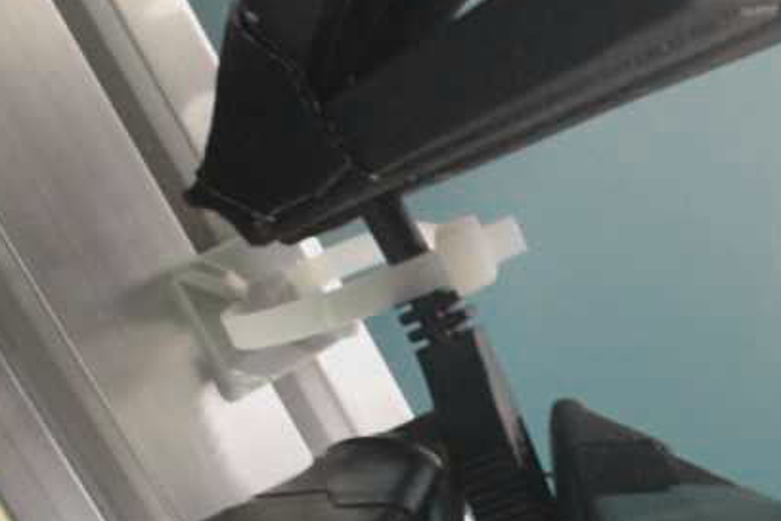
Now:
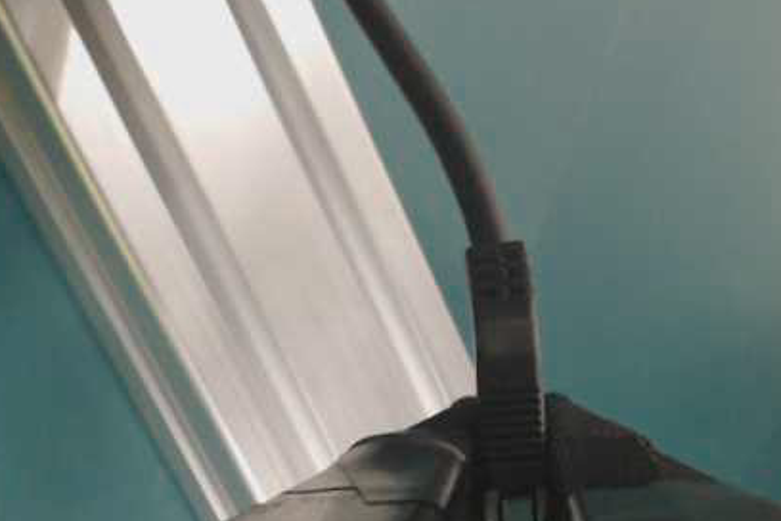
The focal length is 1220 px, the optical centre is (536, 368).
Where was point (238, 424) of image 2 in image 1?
out of view
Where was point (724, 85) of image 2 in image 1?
out of view
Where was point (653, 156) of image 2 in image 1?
out of view
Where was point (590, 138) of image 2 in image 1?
[748, 446]
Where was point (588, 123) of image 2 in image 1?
[745, 428]
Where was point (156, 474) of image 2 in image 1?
out of view
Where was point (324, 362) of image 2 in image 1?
out of view
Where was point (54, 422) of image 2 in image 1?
out of view
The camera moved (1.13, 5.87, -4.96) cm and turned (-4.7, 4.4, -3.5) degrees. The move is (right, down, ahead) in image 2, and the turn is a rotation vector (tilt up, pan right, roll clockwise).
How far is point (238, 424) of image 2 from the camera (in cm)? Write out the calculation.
Match in image 1: out of view, so can't triangulate
Estimated depth ≈ 22.6 cm
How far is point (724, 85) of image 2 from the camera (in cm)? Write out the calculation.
Match in image 1: out of view, so can't triangulate
Estimated depth ≈ 36.7 cm
